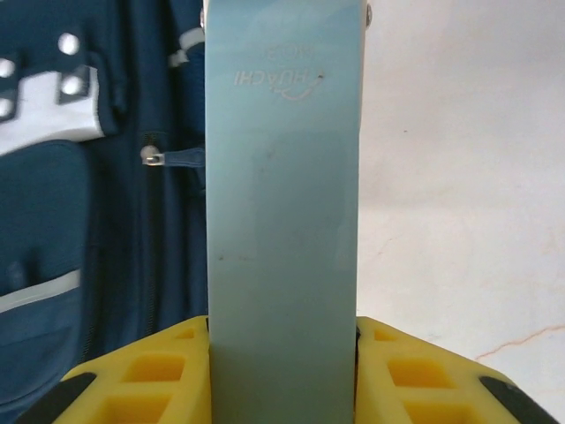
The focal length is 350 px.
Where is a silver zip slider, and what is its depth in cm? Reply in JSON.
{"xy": [152, 158], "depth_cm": 22.1}
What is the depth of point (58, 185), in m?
0.21
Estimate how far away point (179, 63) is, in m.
0.25
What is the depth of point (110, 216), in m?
0.21
